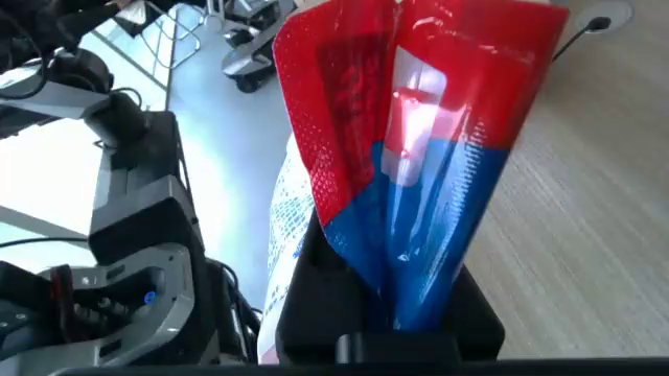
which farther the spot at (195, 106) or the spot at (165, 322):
the spot at (195, 106)
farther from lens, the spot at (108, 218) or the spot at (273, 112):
the spot at (273, 112)
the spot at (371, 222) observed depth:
7.1 cm
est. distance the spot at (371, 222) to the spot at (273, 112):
205.7 cm
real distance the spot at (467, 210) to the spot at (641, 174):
40.0 cm
